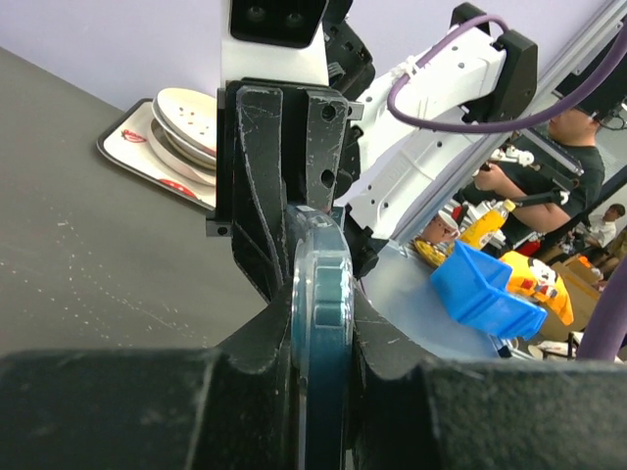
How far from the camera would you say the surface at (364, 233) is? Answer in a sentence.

It's roughly 52.1 cm from the lens.

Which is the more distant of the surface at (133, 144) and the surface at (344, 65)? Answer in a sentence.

The surface at (133, 144) is deeper.

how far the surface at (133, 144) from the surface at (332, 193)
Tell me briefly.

About 53.5 cm.

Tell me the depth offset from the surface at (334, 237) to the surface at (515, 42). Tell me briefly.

26.3 cm behind.

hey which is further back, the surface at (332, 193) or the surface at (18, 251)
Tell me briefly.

The surface at (18, 251), by depth.

